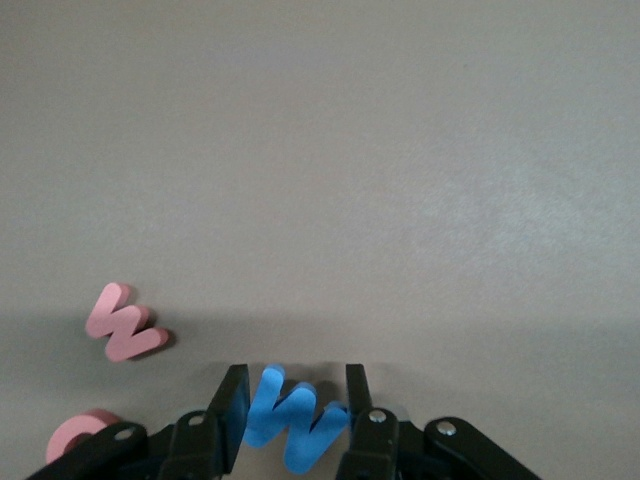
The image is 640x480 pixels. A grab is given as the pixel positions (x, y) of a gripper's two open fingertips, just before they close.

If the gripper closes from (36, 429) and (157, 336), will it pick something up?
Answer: No

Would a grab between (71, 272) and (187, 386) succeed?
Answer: Yes

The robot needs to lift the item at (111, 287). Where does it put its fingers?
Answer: [[88, 362], [164, 291]]

